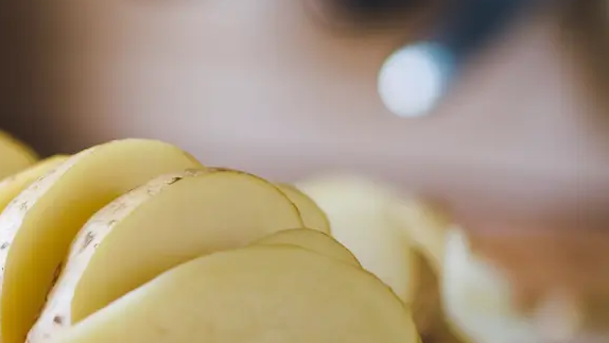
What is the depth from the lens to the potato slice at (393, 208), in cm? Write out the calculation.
Edge pixels: (298, 186), (447, 231)
Actual size parallel to the image plane: about 4.0 cm
Size in pixels = sqrt((447 - 298)^2 + (231 - 186)^2) = 156 px
Focal length: about 2400 px
Depth = focal length * actual size / size in pixels = 2400 * 4.0 / 156 = 61.5 cm
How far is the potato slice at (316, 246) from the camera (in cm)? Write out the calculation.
Edge pixels: (255, 243), (361, 265)
Actual size parallel to the image plane: about 2.1 cm
Size in pixels = sqrt((361 - 255)^2 + (265 - 243)^2) = 108 px
Depth = focal length * actual size / size in pixels = 2400 * 2.1 / 108 = 46.7 cm
